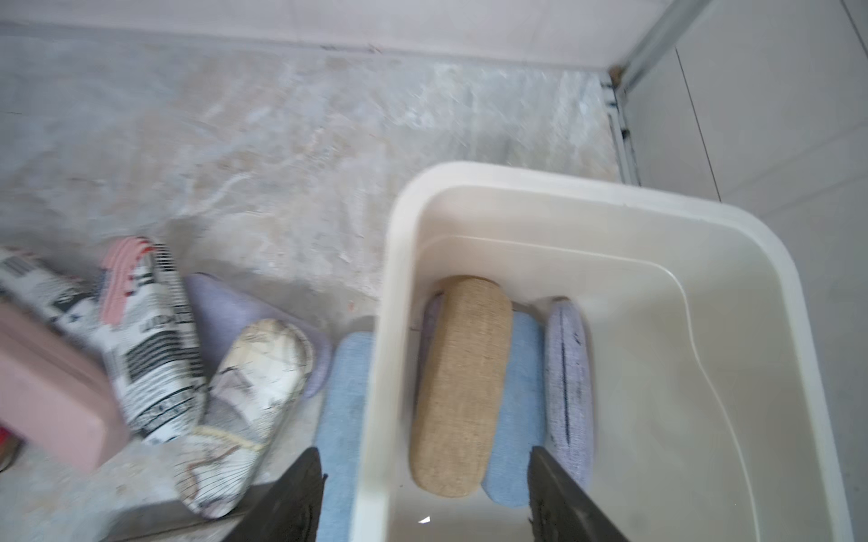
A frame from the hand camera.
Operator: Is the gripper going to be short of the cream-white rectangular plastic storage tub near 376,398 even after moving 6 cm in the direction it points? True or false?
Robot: False.
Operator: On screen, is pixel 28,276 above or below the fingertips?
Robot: Above.
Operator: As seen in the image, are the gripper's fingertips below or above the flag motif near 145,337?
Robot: Below.
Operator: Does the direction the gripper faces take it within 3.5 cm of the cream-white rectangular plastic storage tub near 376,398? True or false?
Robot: True.
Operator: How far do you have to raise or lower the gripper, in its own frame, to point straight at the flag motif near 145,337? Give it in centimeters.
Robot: Down 4.4 cm.
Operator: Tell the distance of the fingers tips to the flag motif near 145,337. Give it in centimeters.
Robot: Approximately 24.4 cm.
